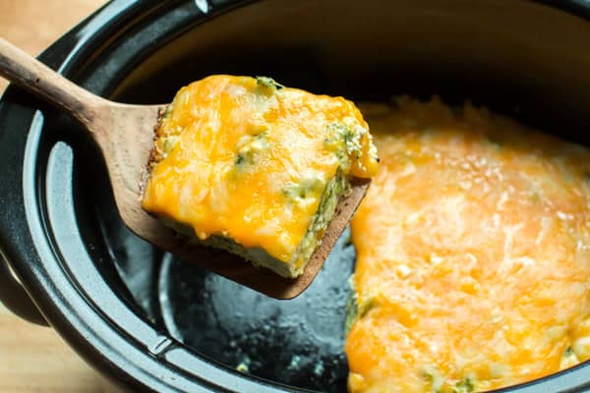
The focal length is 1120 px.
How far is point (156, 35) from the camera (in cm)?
52.8
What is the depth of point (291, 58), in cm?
58.5
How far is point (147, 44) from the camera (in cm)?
52.6
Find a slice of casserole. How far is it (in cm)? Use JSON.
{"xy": [256, 166], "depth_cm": 46.1}
